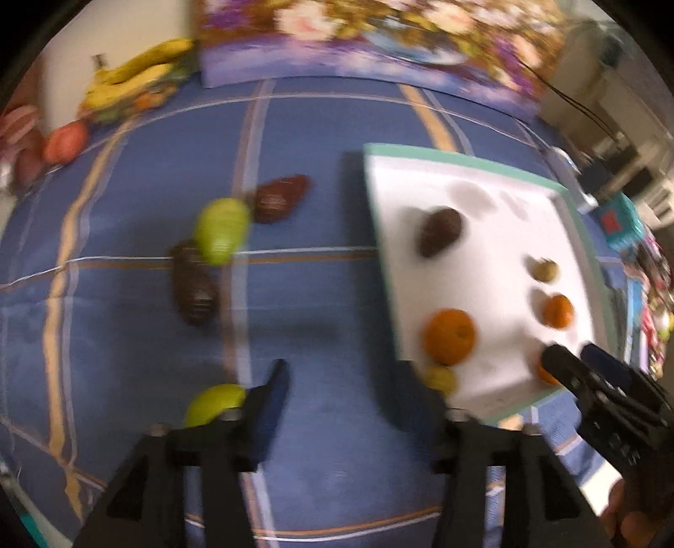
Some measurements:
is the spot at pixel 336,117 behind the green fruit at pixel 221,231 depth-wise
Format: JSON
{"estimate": true}
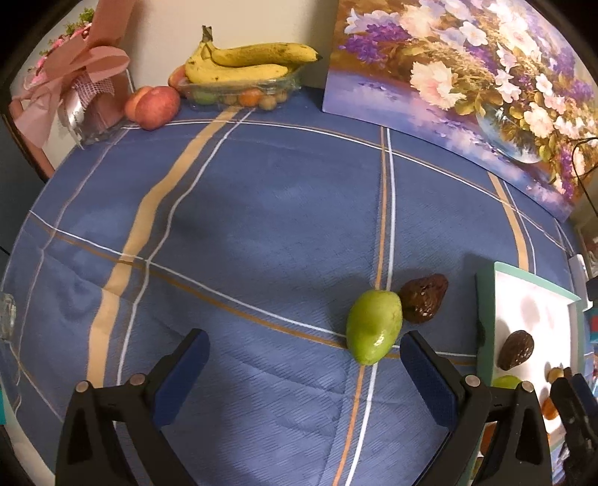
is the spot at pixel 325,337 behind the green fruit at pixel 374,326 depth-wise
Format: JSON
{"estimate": true}
